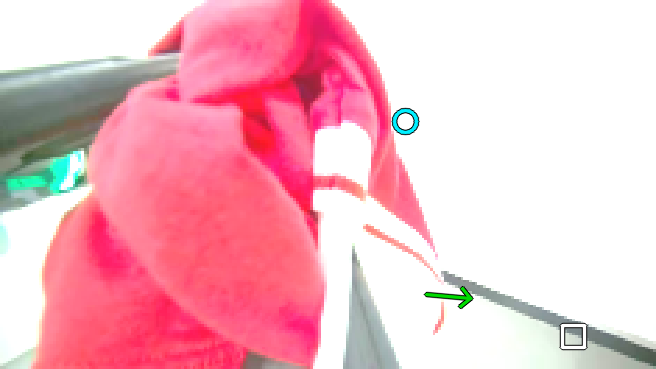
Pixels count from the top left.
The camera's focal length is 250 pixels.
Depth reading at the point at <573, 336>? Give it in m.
About 0.536 m
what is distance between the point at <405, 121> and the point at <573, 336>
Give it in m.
About 0.637 m
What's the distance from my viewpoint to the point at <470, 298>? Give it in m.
About 0.669 m
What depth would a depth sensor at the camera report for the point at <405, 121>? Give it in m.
About 0.643 m
